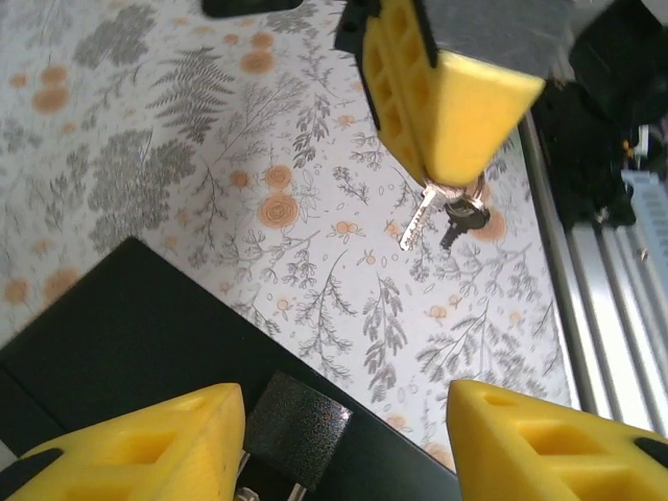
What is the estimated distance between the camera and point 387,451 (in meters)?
0.146

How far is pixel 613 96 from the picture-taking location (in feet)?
1.088

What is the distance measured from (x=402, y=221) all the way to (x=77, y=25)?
494 millimetres

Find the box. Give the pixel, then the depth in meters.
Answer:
(126, 335), 0.164 meters

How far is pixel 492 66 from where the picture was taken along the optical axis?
0.114 m

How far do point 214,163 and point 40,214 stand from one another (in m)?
0.173

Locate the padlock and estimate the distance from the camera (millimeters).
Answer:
[299,427], 136 millimeters

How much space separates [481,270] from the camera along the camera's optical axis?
0.373 meters

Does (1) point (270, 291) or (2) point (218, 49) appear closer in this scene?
(1) point (270, 291)

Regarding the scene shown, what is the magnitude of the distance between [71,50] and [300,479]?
22.97 inches

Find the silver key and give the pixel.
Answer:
(413, 225)

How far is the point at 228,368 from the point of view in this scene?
0.157 m

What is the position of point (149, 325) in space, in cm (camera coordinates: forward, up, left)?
(16.5, -3.0, 7.7)

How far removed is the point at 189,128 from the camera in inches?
17.47

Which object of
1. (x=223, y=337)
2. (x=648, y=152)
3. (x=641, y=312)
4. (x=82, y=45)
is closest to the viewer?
(x=223, y=337)

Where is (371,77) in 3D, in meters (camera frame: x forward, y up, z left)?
(0.152, 0.065, -0.013)

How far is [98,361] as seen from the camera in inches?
6.26

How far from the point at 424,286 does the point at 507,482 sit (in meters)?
0.307

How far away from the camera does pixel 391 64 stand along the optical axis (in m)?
0.137

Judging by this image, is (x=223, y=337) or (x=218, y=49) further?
(x=218, y=49)
